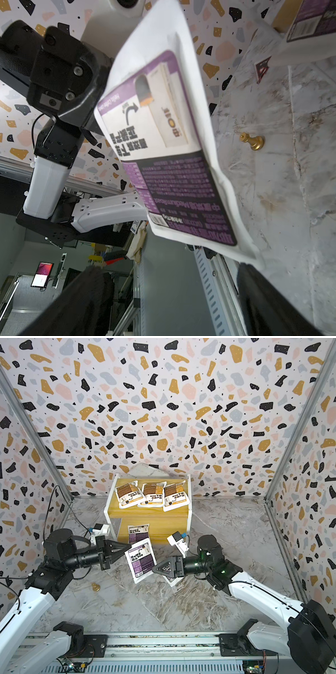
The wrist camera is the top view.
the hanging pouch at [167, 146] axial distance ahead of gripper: 4.0 cm.
